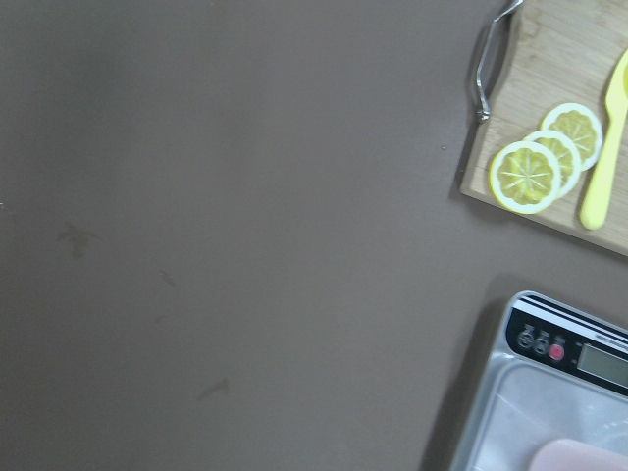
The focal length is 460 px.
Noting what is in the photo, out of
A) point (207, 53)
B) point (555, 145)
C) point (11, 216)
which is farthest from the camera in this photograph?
point (555, 145)

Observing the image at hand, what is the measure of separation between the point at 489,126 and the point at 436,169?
53 millimetres

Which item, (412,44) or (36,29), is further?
(412,44)

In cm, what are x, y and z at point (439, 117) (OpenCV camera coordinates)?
(10.4, -10.0, 37.8)

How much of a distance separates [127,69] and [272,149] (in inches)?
4.79

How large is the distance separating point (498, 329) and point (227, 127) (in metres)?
0.26

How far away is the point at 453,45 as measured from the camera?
38.2cm

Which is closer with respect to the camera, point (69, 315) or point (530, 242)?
point (69, 315)

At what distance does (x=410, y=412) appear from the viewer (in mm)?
365

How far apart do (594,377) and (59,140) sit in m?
0.45

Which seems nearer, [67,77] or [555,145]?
[67,77]

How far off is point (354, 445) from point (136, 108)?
1.008ft

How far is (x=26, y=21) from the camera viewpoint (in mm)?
327

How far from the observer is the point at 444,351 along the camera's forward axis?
37.2cm

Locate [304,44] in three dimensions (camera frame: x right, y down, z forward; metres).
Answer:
(-0.007, -0.154, 0.364)

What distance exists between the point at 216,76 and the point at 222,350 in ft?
0.69

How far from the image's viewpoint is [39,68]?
0.33 meters

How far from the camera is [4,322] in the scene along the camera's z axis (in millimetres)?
316

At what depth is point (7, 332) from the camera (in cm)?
31.6

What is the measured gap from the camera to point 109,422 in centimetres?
32.5

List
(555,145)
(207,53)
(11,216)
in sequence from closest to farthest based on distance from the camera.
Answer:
(11,216), (207,53), (555,145)

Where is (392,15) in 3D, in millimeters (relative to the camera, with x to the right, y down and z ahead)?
(66, -185, 378)

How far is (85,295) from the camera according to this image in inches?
12.84
